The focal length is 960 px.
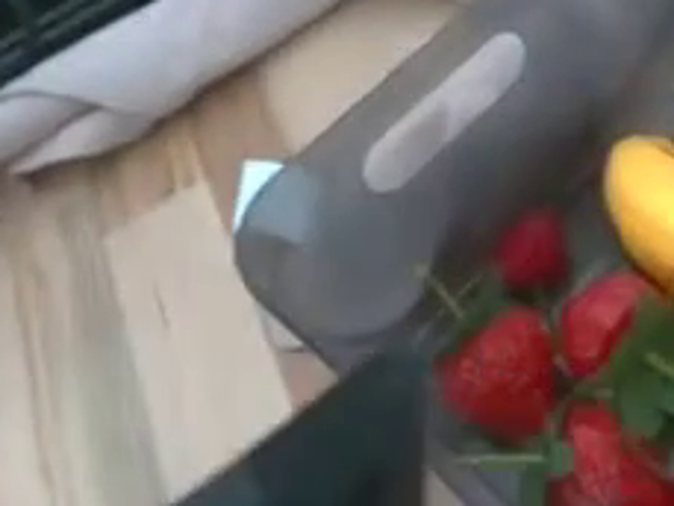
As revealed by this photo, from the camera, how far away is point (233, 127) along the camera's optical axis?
377 mm

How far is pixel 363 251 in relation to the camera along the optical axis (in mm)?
246

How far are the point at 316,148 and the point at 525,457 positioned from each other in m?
0.093

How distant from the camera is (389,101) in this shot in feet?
0.809

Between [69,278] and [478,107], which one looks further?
[69,278]

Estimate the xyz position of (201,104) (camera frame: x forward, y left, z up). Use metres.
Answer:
(0.391, 0.052, 0.059)

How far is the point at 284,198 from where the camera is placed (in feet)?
0.782

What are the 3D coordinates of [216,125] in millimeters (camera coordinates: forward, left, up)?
(382, 45, 50)

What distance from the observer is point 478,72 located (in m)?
0.253

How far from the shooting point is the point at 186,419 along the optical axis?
31.1 cm

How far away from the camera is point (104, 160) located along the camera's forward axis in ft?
1.298

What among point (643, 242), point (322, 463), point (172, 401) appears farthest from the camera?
point (172, 401)

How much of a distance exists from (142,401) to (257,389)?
1.63 inches

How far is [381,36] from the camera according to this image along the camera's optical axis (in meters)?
0.371

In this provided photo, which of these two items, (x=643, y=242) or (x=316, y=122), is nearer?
(x=643, y=242)

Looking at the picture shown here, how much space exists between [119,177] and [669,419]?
0.240 meters

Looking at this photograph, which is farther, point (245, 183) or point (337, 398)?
point (245, 183)

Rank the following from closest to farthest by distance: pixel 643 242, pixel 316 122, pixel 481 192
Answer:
pixel 643 242, pixel 481 192, pixel 316 122

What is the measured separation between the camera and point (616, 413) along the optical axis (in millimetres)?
226

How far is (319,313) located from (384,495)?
0.156 meters

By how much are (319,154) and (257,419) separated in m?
0.096

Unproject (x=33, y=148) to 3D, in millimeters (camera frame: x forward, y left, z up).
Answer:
(386, 114, 41)

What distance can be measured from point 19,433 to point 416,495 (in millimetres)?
266
